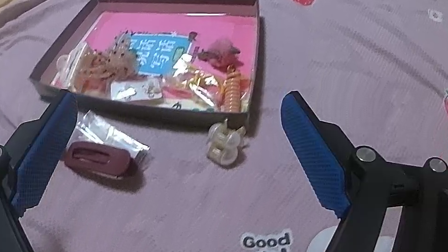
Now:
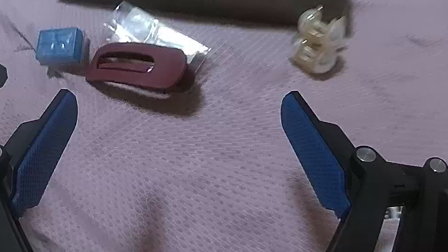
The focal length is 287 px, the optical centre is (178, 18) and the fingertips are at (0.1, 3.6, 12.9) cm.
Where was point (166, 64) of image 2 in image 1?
[118, 159]
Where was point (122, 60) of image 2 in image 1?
[89, 153]
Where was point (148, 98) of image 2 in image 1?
[107, 178]
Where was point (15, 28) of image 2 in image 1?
[7, 118]
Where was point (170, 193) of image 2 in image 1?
[122, 240]
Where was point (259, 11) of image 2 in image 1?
[186, 120]
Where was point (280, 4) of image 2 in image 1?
[199, 117]
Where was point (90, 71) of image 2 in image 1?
[67, 159]
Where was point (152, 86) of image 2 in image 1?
[109, 172]
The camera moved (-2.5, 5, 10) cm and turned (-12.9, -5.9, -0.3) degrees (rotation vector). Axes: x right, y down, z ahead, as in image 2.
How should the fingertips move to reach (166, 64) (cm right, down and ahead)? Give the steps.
In image 1: (118, 159)
Lens distortion: too large to triangulate
Estimated depth ≈ 18.2 cm
Right of the camera = (x − centre x) × depth / focal length = (166 − 178) × 18.2 / 287 = -0.8 cm
Down from the camera = (y − centre y) × depth / focal length = (64 − 18) × 18.2 / 287 = 2.9 cm
Offset = (right, down, depth) − fingertips = (-0.8, 2.9, 18.2) − (0.1, 3.6, 12.9) = (-0.9, -0.7, 5.3) cm
Between the fingers? no
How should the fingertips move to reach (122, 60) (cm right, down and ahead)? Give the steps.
In image 1: (89, 153)
Lens distortion: too large to triangulate
Estimated depth ≈ 21.1 cm
Right of the camera = (x − centre x) × depth / focal length = (122 − 178) × 21.1 / 287 = -4.1 cm
Down from the camera = (y − centre y) × depth / focal length = (60 − 18) × 21.1 / 287 = 3.1 cm
Offset = (right, down, depth) − fingertips = (-4.1, 3.1, 21.1) − (0.1, 3.6, 12.9) = (-4.2, -0.5, 8.2) cm
Between the fingers? no
